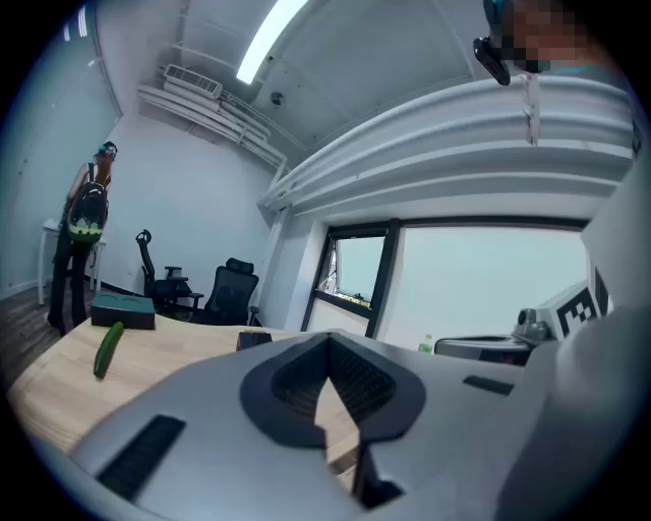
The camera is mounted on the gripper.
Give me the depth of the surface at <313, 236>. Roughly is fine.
about 6ft
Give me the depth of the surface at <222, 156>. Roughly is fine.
about 6ft
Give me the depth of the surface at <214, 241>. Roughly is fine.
about 6ft
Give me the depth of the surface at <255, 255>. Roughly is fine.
about 8ft
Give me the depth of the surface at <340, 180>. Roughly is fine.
about 4ft
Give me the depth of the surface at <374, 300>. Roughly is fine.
about 4ft
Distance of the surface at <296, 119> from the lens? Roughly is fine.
about 6ft
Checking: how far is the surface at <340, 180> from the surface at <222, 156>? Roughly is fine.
about 7ft
